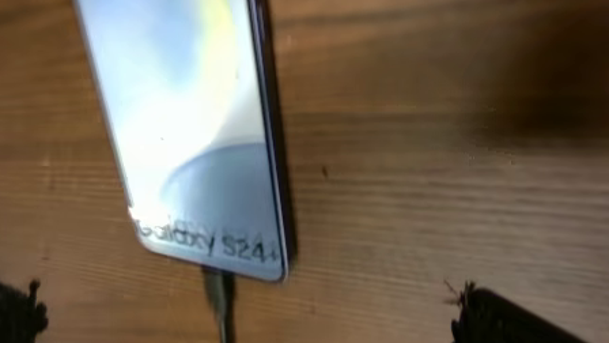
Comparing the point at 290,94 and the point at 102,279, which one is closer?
the point at 290,94

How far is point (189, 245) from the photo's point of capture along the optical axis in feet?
0.619

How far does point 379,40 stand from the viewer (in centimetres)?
13.1

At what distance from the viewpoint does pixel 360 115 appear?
0.473ft

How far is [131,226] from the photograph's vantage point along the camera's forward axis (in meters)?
0.214

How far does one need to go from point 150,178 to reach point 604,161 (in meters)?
0.155

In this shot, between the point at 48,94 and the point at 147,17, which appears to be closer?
the point at 147,17

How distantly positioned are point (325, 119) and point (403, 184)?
0.033 meters

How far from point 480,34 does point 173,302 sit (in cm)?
18.9

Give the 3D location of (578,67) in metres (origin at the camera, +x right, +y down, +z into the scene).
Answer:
(0.068, -0.026, 0.117)

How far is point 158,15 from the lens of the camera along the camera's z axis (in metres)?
0.147

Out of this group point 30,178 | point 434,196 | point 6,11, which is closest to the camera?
point 434,196

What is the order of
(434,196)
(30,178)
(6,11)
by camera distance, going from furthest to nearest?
(30,178) > (6,11) > (434,196)

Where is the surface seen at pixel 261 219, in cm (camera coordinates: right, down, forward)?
(-1.6, 1.8, 16.7)

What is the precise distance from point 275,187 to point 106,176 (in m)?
0.097

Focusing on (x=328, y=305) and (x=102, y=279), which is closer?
(x=328, y=305)

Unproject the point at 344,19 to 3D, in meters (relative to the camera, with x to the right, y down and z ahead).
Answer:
(0.012, -0.046, 0.132)

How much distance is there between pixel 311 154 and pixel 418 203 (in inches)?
1.52

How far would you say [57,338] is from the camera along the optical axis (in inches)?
11.93

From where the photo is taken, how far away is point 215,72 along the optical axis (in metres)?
0.148

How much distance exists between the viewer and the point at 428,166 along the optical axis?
14.3 cm

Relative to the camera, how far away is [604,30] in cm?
11.2

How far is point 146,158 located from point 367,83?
97mm
